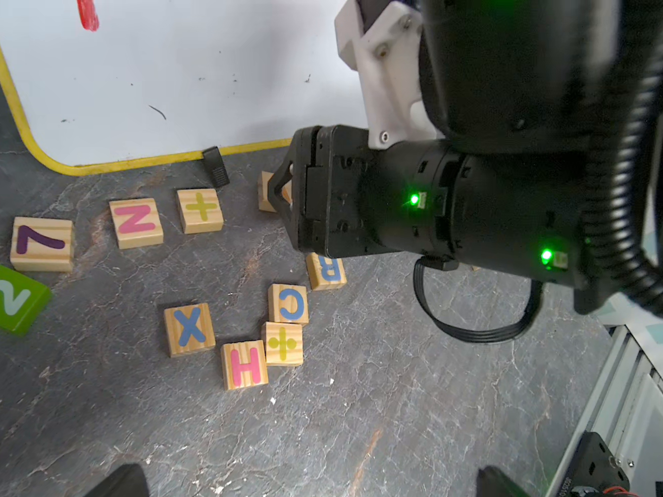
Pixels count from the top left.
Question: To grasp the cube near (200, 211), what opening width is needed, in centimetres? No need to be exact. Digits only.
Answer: 3

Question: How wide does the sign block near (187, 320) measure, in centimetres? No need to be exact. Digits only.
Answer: 3

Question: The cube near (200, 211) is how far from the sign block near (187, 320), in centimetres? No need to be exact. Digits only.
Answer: 8

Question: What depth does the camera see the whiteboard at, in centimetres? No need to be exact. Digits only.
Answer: 23

